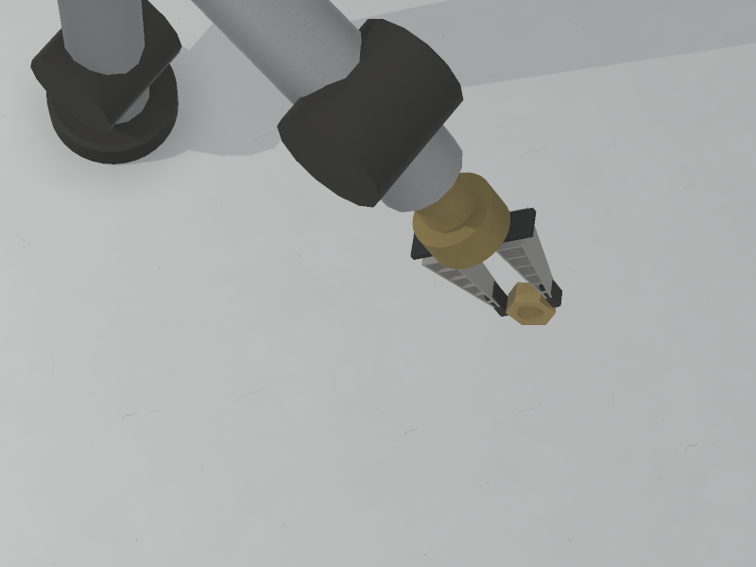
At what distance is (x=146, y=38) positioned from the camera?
69.80 inches

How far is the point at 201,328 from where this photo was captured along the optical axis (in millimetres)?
1833

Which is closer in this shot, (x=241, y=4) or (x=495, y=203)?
(x=241, y=4)

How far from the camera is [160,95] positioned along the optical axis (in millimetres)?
1864

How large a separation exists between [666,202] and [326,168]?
53.2 cm

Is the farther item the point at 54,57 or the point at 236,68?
the point at 236,68

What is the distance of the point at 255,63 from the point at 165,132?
44.6 centimetres

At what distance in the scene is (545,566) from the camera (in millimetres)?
1780

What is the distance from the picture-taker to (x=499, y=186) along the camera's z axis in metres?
1.89

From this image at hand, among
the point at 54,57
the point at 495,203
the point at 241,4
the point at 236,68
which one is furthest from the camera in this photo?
the point at 236,68

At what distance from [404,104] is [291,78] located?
7.7 cm

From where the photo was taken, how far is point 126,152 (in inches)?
73.03

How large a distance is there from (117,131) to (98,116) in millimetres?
70

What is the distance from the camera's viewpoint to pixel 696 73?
1936 mm

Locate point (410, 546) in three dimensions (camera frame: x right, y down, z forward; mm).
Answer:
(27, 214, 1780)

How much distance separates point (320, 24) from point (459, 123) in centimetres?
50.4

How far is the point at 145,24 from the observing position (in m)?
1.77

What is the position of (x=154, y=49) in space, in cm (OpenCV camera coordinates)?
(-18.2, -19.0, 178.1)

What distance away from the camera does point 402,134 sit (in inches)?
55.61

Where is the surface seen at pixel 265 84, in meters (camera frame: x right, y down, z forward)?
(-0.099, -0.174, 1.911)

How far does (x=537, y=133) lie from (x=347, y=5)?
0.20m

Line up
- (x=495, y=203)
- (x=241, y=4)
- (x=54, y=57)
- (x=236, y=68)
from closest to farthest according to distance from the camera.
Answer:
1. (x=241, y=4)
2. (x=495, y=203)
3. (x=54, y=57)
4. (x=236, y=68)
